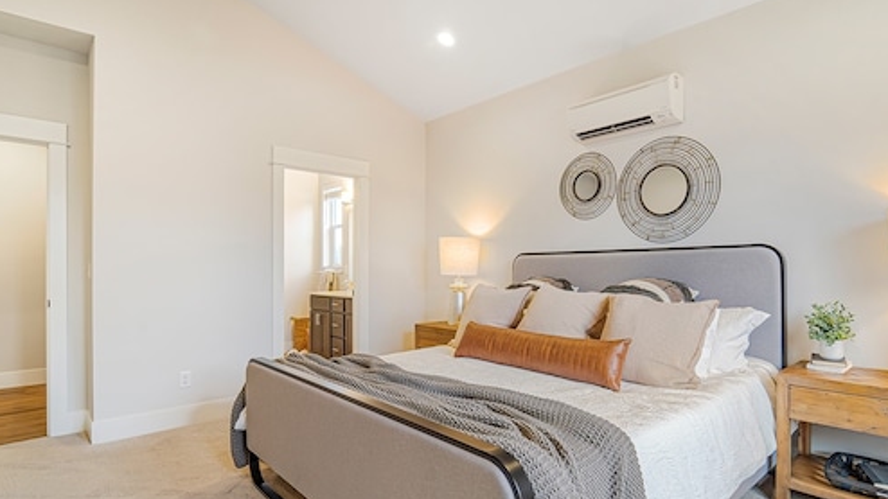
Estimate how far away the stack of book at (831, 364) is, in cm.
223.8
